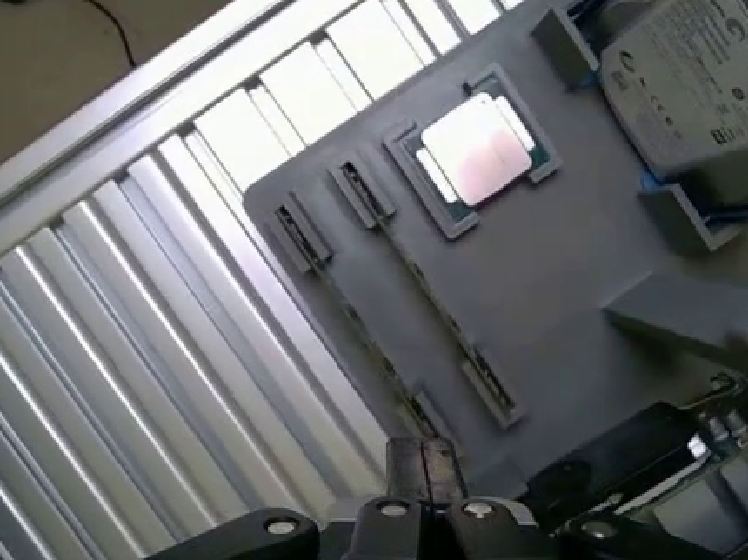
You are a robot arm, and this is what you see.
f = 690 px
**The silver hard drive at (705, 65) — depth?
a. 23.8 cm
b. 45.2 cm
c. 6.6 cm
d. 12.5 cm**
a. 23.8 cm

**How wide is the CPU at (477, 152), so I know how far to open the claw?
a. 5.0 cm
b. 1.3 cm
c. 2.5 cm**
a. 5.0 cm

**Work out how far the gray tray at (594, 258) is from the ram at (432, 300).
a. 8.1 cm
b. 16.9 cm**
a. 8.1 cm

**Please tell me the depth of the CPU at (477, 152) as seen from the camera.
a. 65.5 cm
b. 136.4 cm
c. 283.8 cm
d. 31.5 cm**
d. 31.5 cm

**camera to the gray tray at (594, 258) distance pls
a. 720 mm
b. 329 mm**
b. 329 mm

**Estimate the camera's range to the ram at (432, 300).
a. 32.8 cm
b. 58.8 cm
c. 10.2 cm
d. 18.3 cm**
a. 32.8 cm

